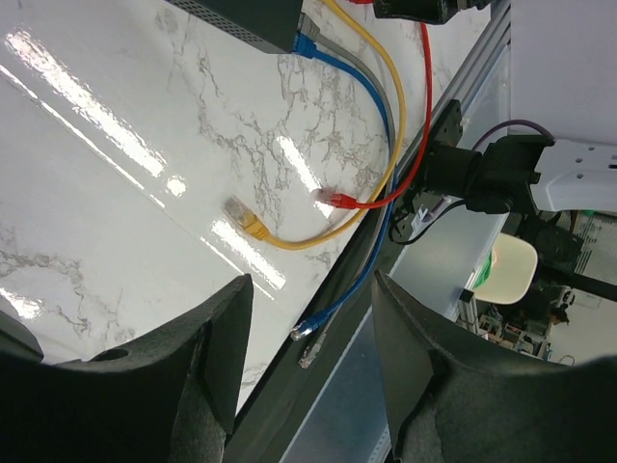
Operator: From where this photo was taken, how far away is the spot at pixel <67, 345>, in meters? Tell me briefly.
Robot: Estimated at 0.221m.
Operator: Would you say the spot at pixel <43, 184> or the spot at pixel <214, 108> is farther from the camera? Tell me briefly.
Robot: That would be the spot at pixel <214, 108>.
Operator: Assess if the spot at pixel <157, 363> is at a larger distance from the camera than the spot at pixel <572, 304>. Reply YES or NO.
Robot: NO.
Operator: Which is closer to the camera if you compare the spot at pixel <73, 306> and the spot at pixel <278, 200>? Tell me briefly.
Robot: the spot at pixel <73, 306>
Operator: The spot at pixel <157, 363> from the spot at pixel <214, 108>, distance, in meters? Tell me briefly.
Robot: 0.214m or so.
